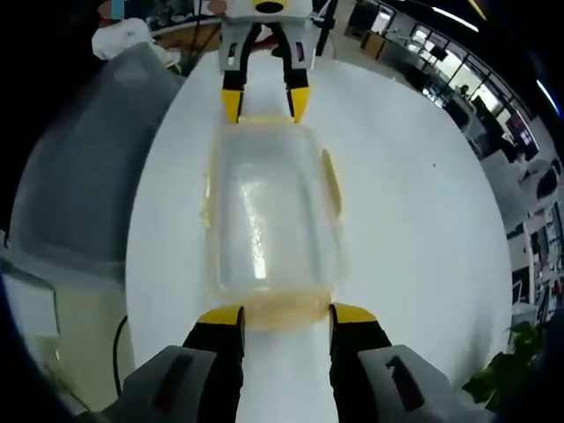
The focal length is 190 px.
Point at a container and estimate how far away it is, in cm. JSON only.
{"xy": [270, 211], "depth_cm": 20.7}
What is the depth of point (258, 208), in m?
0.204
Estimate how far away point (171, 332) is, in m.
0.153
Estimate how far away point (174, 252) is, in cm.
18.8
